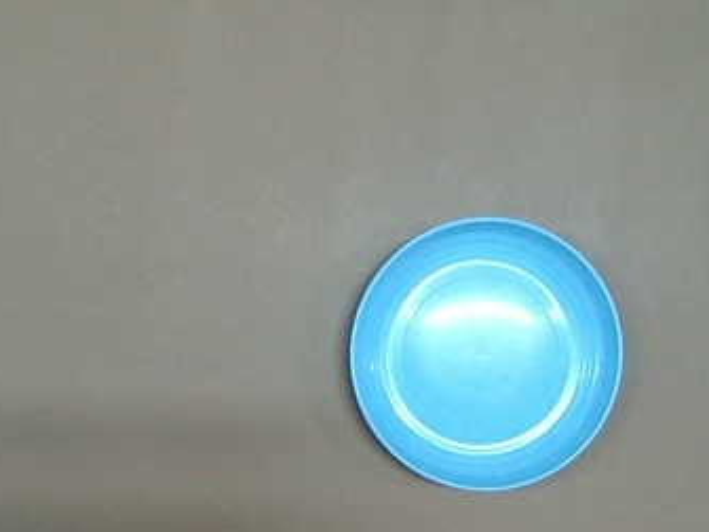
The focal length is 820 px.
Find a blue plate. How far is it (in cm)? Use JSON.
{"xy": [484, 336], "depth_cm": 60.2}
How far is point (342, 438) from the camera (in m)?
0.61
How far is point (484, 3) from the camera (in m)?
0.60
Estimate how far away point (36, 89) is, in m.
0.60
